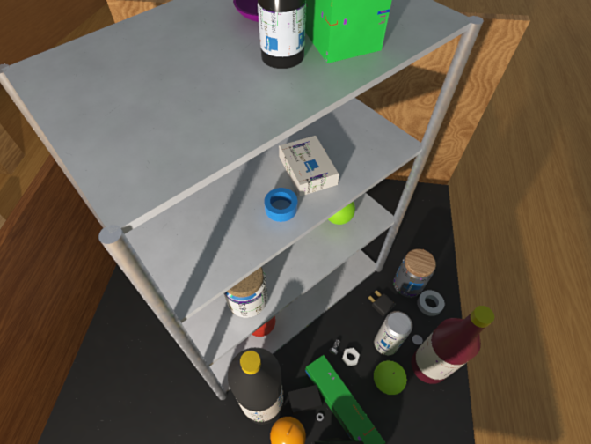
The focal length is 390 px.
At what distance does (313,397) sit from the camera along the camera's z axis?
813 millimetres

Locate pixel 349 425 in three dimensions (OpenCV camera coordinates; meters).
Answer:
(0.105, 0.399, 0.779)

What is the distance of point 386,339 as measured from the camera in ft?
2.71

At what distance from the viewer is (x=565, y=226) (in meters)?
1.97

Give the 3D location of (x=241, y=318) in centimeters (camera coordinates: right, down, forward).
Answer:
(-9.8, 17.5, 71.1)

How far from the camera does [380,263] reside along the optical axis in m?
0.98

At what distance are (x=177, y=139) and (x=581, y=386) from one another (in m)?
1.82

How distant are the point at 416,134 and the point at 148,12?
0.78 meters

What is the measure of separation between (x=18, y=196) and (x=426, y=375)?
2.18 metres

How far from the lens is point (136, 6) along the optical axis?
0.88 meters

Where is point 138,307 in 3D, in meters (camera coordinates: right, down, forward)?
(-0.386, 0.209, 0.950)

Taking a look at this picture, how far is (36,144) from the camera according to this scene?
2.26 m

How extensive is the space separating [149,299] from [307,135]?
0.40 meters

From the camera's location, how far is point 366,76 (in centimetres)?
42.9

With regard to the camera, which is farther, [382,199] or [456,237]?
[456,237]

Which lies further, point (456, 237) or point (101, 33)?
point (456, 237)

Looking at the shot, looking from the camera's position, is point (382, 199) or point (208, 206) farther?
point (382, 199)

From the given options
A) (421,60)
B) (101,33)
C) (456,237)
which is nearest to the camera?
(101,33)

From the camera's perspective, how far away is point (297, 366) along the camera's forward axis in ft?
2.88

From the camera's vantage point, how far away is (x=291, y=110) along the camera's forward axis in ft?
1.30

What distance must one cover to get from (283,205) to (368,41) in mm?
251

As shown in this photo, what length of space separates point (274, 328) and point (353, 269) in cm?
25.0

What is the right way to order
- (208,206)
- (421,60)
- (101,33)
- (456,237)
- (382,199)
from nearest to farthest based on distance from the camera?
(101,33) < (208,206) < (421,60) < (382,199) < (456,237)
